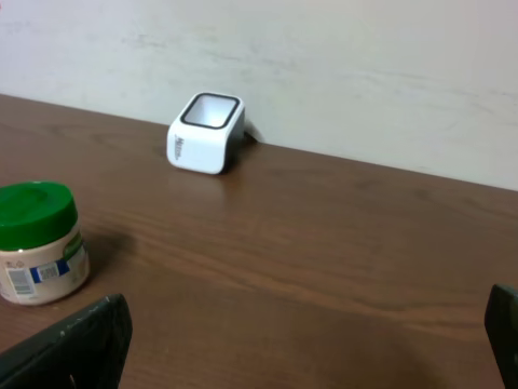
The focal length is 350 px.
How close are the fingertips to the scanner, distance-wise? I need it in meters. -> about 0.43 m
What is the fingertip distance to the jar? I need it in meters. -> about 0.26 m
